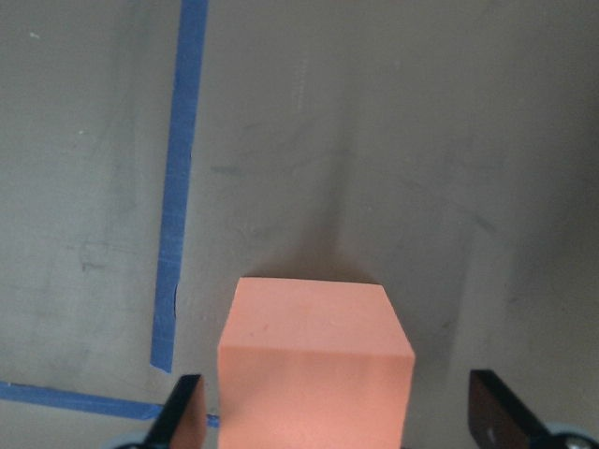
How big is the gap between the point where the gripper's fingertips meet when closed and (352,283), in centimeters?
4.4

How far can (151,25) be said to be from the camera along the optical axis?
166mm

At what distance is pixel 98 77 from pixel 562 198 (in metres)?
0.196

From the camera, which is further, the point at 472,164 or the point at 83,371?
the point at 83,371

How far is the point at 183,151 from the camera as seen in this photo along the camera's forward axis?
178 millimetres

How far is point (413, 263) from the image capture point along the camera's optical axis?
189 mm

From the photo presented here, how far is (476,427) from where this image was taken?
0.461 feet

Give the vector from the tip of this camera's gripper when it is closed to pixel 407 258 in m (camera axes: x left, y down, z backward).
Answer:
(-0.034, -0.044, -0.028)

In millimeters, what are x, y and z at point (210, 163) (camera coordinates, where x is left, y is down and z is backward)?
(37, -26, -179)

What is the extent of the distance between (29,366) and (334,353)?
155 mm

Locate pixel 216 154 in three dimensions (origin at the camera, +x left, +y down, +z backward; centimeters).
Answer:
(3.4, -2.9, -17.8)

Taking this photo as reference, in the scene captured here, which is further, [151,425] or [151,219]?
[151,425]

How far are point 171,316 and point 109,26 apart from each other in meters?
0.122

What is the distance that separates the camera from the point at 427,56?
0.169m

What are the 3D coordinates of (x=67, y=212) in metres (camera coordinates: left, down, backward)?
(0.099, -0.006, -0.184)

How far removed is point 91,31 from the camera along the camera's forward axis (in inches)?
6.58

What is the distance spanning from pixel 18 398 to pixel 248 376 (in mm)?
142

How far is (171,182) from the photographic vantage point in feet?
0.594

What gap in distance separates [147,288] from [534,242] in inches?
6.70

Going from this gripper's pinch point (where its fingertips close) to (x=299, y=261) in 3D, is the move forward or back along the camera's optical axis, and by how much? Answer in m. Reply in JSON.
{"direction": "forward", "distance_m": 0.029}

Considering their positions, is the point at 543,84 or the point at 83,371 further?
the point at 83,371

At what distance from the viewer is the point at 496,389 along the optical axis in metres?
0.129

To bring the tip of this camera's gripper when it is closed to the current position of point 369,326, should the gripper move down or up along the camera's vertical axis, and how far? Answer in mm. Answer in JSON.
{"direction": "up", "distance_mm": 23}

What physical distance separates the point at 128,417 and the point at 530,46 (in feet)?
0.786

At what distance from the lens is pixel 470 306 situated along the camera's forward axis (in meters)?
0.194
